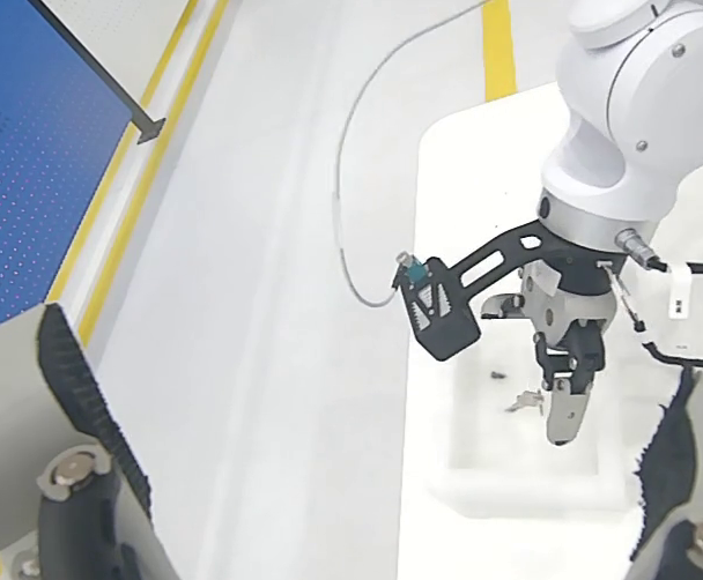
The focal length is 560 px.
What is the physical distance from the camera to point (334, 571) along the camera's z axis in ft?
3.67

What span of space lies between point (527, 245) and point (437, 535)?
279 mm

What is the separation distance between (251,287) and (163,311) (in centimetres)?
39.2

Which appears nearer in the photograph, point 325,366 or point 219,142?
point 325,366

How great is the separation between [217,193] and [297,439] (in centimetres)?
121.9

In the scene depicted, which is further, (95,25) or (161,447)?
(95,25)

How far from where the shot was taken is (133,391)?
71.36 inches

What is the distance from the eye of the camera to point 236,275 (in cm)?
188.0

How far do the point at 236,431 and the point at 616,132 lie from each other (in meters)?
1.37

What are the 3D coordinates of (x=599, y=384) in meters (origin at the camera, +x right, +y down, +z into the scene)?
(0.222, 0.084, 0.482)

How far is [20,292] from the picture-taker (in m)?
2.09

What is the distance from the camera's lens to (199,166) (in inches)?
96.72

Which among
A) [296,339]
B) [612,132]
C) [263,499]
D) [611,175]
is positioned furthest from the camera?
[296,339]

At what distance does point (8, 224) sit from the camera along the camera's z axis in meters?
2.10

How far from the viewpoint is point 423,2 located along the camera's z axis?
91.21 inches

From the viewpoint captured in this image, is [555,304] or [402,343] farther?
[402,343]

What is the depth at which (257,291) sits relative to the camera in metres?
1.78

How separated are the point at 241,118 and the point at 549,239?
2371 millimetres

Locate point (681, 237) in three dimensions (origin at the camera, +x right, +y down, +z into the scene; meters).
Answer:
(0.326, -0.053, 0.534)

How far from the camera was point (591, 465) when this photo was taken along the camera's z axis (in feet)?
1.44

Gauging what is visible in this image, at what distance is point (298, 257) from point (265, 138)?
2.509ft

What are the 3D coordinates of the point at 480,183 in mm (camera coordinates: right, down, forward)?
(162, -134, 701)

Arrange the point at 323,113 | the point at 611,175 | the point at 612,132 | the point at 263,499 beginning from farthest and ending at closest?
the point at 323,113
the point at 263,499
the point at 611,175
the point at 612,132
